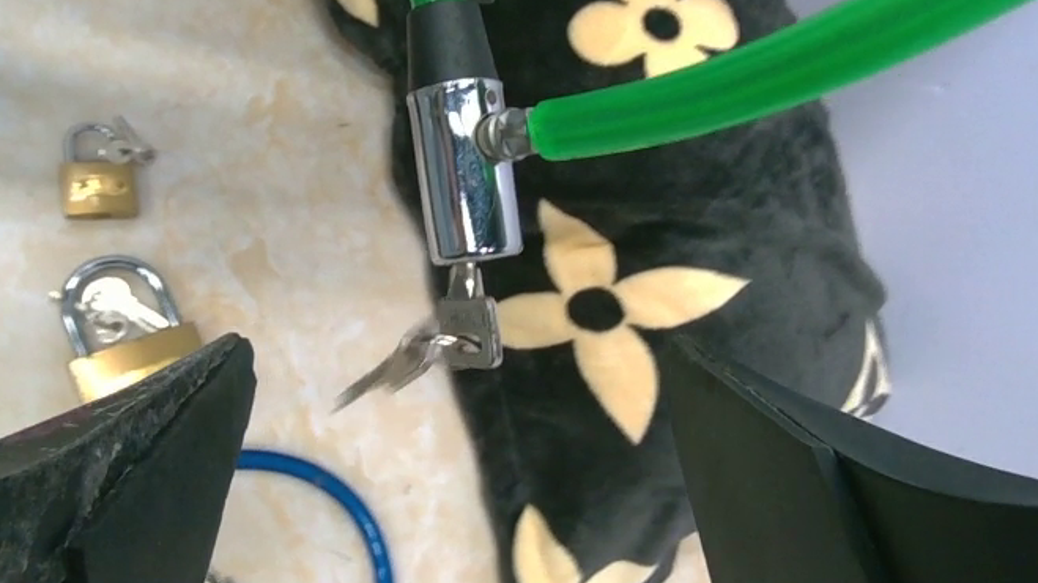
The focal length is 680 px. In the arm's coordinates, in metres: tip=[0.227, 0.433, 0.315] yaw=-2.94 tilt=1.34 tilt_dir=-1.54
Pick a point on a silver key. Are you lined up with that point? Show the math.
Silver key: pixel (468, 322)
Where the gripper would land if lowered straight down: (464, 349)
Error right in the image ~ 0.000 m
Error up in the image ~ 0.007 m
Image right, in the arm's axes = (cos(yaw), sin(yaw)) = (cos(-2.94), sin(-2.94)) = (-0.980, -0.200)
Image up, in the arm's axes = (-sin(yaw), cos(yaw)) = (0.200, -0.980)
Move = error right * image right + error up * image up = 0.000 * (-0.980, -0.200) + 0.007 * (0.200, -0.980) = (0.001, -0.007) m
Goal = tip + move = (0.227, 0.433) + (0.001, -0.007) = (0.228, 0.426) m
Length of the move = sqrt(0.001**2 + (-0.007)**2) = 0.007 m
Lined up (within 0.02 m)? 0.007 < 0.02, so yes
